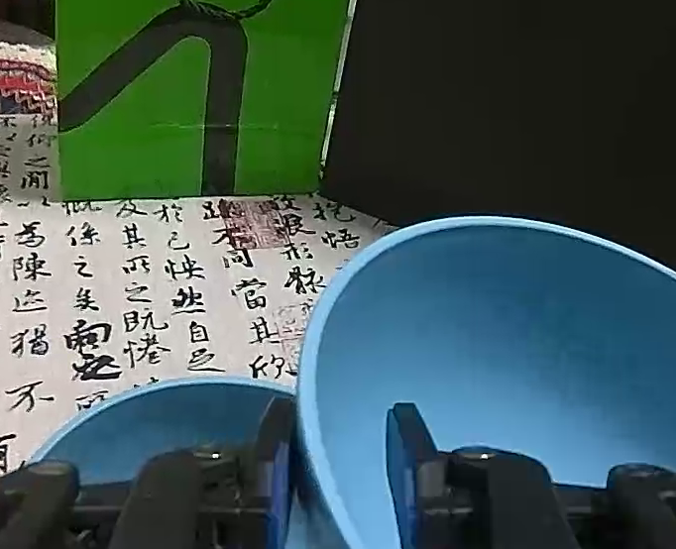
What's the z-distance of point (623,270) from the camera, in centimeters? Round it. 21 cm
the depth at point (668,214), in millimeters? 417 mm
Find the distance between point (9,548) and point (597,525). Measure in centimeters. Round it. 8 cm
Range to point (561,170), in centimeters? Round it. 43 cm
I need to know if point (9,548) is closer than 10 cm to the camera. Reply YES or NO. YES
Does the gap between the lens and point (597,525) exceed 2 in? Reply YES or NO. YES
